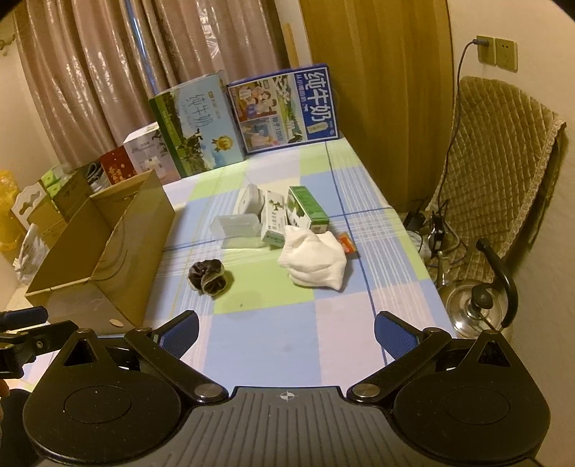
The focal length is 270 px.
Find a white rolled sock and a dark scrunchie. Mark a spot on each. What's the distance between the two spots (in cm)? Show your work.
White rolled sock: pixel (312, 262), depth ≈ 35.1 cm
Dark scrunchie: pixel (211, 279), depth ≈ 38.0 cm
Gap in the image plane ≈ 14.6 cm
Depth gap = 38.0 - 35.1 = 2.9 cm
Total distance = √(gap in the image plane² + depth gap²) = √(14.6² + 2.9²) = 14.9 cm
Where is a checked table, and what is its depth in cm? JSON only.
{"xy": [272, 345], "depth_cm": 32.0}
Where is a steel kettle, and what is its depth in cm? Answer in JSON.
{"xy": [474, 301], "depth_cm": 40.0}
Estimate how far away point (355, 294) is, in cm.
34.8
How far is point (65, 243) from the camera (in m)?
0.43
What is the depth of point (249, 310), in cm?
36.8
